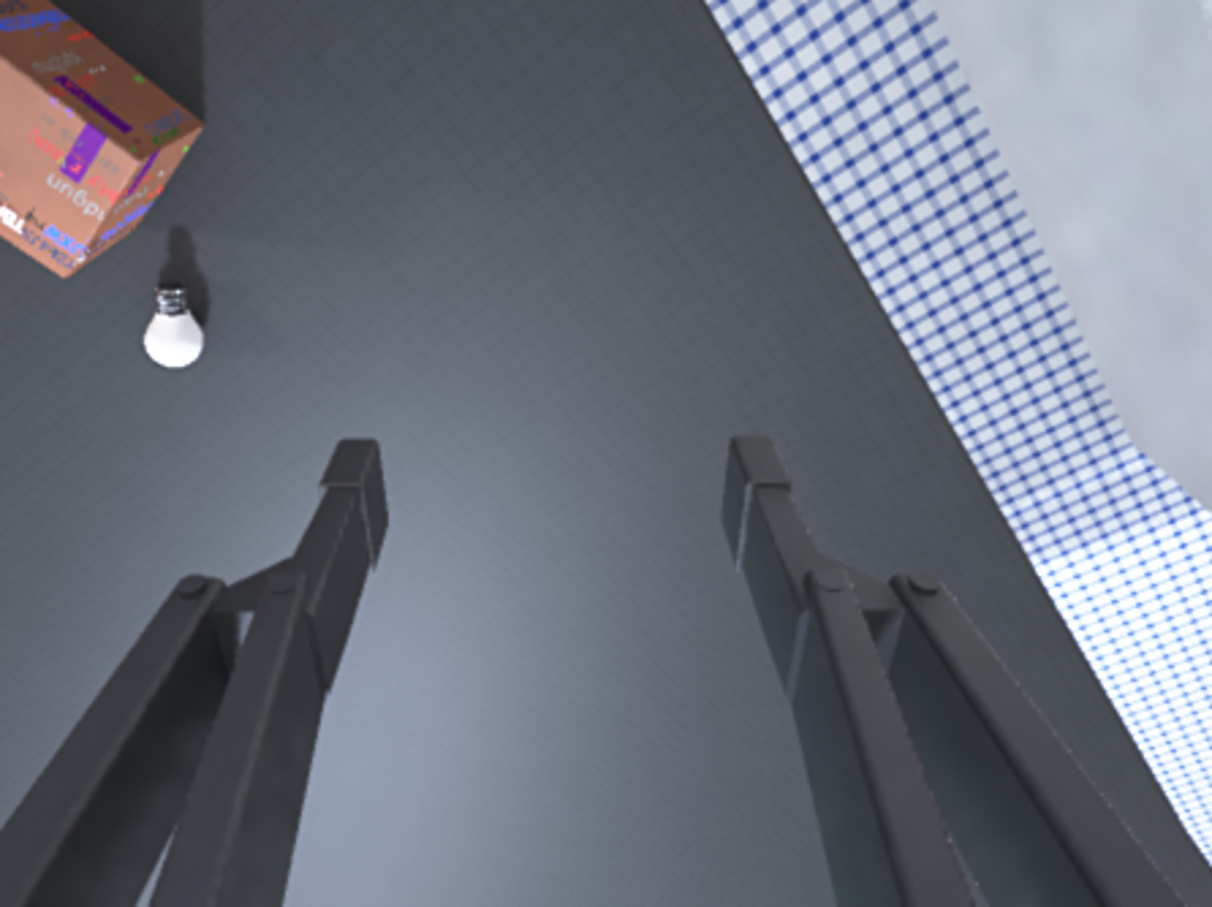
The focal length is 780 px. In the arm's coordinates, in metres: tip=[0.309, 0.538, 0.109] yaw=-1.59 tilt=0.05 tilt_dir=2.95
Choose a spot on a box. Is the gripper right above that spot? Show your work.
Box: at (6, 107)
Where the gripper would land: (554, 218)
Error right in the picture ≈ -0.179 m
Error up in the picture ≈ 0.059 m
Picture right, in the arm's axes = (cos(yaw), sin(yaw)) = (cos(-1.59), sin(-1.59)) = (-0.019, -1.000)
Picture up, in the arm's axes = (-sin(yaw), cos(yaw)) = (1.000, -0.019)
Move = error right * picture right + error up * picture up = -0.179 * (-0.019, -1.000) + 0.059 * (1.000, -0.019) = (0.062, 0.178) m
Goal = tip + move = (0.309, 0.538) + (0.062, 0.178) = (0.371, 0.716) m
Length of the move = sqrt(0.062^2 + 0.178^2) = 0.188 m
Lined up (within 0.02 m)? 0.188 >= 0.02, so no
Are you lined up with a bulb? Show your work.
Bulb: at (172, 327)
Where the gripper would land: (554, 218)
Error right in the picture ≈ -0.165 m
Error up in the picture ≈ -0.040 m
Picture right, in the arm's axes = (cos(yaw), sin(yaw)) = (cos(-1.59), sin(-1.59)) = (-0.019, -1.000)
Picture up, in the arm's axes = (-sin(yaw), cos(yaw)) = (1.000, -0.019)
Move = error right * picture right + error up * picture up = -0.165 * (-0.019, -1.000) + (-0.040) * (1.000, -0.019) = (-0.037, 0.166) m
Goal = tip + move = (0.309, 0.538) + (-0.037, 0.166) = (0.272, 0.704) m
Length of the move = sqrt((-0.037)^2 + 0.166^2) = 0.170 m
Lined up (within 0.02 m)? 0.170 >= 0.02, so no
